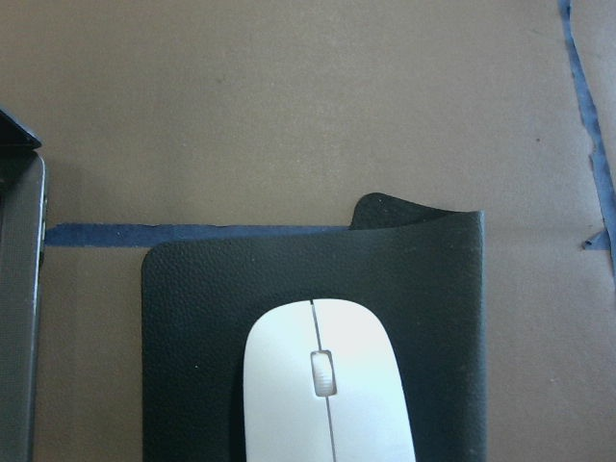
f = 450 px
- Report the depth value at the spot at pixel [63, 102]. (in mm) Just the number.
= 196
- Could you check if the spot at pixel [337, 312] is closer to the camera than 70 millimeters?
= No
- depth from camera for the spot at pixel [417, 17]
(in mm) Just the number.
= 238
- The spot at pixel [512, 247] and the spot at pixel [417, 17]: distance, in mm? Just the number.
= 130
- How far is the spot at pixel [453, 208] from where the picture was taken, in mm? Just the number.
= 211
